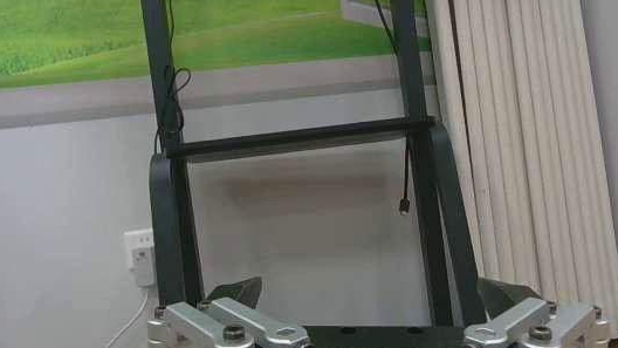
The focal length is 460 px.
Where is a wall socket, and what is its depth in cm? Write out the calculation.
Location: (138, 241)
Opposite edges: (139, 230), (139, 285)
Size in the image = 285 - 230 = 55 px
Physical size ≈ 12.0 cm
Distance from the camera = focal length · physical size / size in the image = 460 · 12.0 / 55 = 100.4 cm
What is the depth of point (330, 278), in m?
1.104
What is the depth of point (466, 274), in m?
0.834
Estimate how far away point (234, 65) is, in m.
1.057
